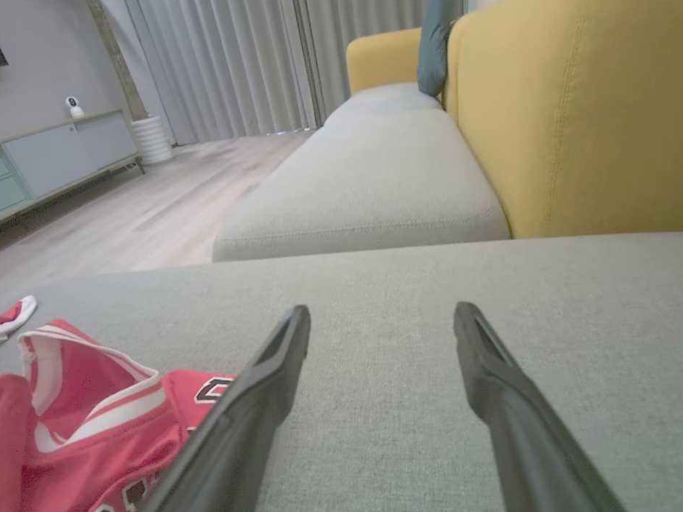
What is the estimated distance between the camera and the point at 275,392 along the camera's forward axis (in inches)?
3.18

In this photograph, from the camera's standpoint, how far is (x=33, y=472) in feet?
0.577

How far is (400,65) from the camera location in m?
2.582

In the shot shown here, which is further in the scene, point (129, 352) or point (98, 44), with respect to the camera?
point (98, 44)

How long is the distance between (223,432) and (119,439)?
0.163 m

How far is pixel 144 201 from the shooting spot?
2350mm

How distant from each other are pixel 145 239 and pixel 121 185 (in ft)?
4.605

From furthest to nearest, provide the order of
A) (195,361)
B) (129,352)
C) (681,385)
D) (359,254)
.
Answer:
1. (359,254)
2. (129,352)
3. (195,361)
4. (681,385)

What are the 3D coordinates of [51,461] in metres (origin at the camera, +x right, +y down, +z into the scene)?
(-0.143, 0.101, 0.176)

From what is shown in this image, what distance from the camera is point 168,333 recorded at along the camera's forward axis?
1.198 ft

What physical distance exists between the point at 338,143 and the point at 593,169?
0.761 meters

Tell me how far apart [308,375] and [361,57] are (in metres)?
2.808

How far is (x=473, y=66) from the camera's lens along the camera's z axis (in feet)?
3.367

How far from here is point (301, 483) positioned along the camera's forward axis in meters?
0.204

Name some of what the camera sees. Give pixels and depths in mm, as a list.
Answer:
- low cabinet (21, 171): 2144 mm

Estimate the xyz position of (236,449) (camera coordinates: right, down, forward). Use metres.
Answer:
(-0.019, 0.036, 0.065)

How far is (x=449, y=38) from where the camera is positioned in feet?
5.145

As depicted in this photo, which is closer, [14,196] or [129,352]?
[129,352]
